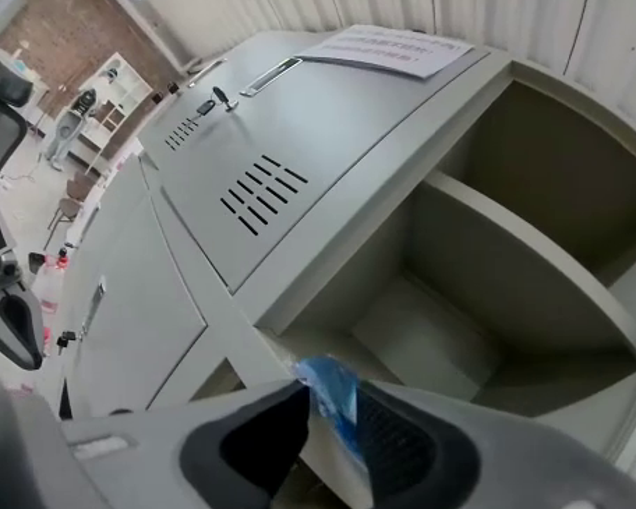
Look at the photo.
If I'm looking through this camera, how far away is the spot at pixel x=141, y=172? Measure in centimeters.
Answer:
34.6 centimeters
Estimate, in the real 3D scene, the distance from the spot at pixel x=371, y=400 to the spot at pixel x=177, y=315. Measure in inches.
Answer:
6.6 inches
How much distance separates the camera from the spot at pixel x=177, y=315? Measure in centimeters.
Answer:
15.9 centimeters
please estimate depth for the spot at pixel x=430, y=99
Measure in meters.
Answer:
0.161 meters
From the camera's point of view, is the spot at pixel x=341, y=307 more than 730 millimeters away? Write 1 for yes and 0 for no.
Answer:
0
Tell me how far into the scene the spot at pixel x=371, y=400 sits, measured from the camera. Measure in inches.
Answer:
3.2 inches
